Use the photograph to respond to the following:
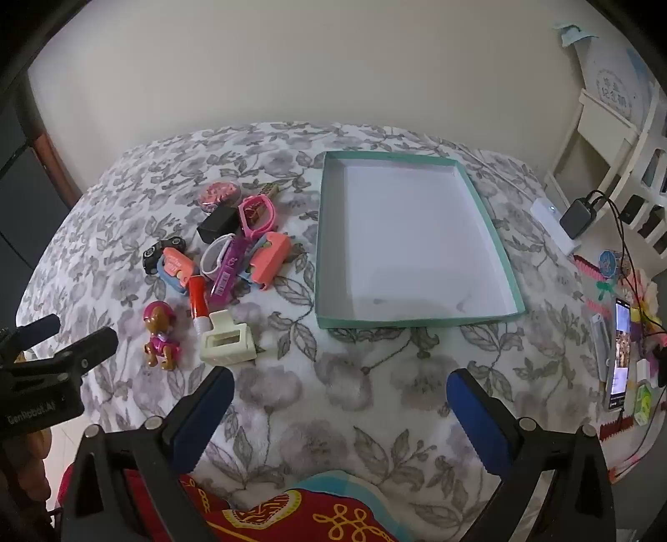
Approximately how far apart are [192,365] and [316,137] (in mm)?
466

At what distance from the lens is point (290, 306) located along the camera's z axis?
0.270 m

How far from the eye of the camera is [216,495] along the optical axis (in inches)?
6.55

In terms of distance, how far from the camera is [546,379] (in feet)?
0.708

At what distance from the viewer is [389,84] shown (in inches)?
16.20

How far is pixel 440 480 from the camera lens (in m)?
0.176

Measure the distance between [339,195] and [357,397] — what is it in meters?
0.271

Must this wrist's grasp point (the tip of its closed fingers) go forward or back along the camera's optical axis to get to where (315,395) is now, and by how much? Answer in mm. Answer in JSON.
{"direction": "forward", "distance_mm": 94}

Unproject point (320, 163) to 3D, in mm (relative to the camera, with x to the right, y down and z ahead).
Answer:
(-30, -224, 402)

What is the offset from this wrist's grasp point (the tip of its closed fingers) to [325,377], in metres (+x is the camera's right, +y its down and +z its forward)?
(-0.013, 0.042, 0.103)

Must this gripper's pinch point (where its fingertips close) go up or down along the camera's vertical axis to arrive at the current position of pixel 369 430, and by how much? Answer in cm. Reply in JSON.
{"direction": "down", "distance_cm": 8.7}

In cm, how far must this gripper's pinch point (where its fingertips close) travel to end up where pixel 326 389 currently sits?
11.1

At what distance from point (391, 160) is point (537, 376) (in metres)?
0.382

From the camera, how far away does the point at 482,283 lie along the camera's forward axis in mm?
278

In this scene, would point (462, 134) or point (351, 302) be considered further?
point (462, 134)

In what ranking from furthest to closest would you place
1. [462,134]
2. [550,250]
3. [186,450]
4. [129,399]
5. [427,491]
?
[462,134] → [550,250] → [129,399] → [427,491] → [186,450]

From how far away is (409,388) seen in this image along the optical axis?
224 millimetres

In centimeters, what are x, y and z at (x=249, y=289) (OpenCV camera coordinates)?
(-10.2, -0.5, 28.1)

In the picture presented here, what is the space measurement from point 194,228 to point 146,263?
0.092m

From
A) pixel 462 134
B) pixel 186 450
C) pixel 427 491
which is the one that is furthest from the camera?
pixel 462 134

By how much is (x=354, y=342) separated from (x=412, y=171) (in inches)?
12.13

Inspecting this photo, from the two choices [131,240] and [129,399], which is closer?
[129,399]

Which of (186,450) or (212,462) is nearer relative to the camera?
(186,450)

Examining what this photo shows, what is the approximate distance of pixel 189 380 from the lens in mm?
226

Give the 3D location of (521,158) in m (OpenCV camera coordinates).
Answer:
(0.461, -0.341, 0.456)

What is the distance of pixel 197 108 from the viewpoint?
49.3cm

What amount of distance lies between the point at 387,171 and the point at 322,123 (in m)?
0.242
